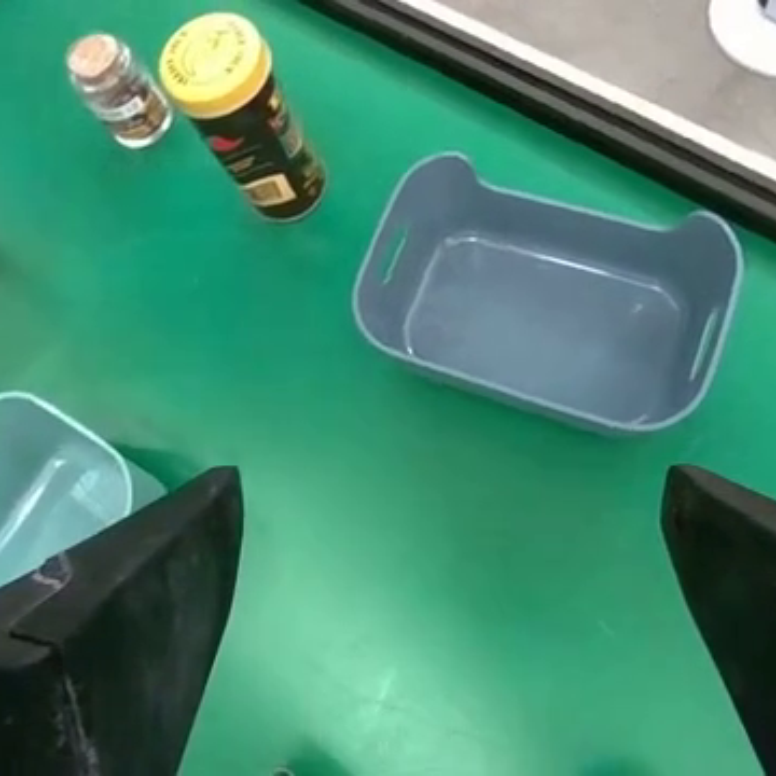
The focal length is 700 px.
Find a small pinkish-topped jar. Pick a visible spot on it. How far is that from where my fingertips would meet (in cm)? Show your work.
Where the fingertips would meet: pixel (473, 504), depth ≈ 10.9 cm
Small pinkish-topped jar: pixel (106, 87), depth ≈ 39.6 cm
Forward = object depth - fingertip depth = 39.6 - 10.9 = 28.7 cm
Right of the fingertips ≈ -18.1 cm
Down from the fingertips ≈ -18.8 cm
Straight-line distance = sqrt(forward^2 + right^2 + down^2) = sqrt(28.7^2 + (-18.1)^2 + (-18.8)^2) = 38.8 cm
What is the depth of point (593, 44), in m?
1.403
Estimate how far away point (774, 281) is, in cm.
34.7
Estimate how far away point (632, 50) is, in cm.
138.4
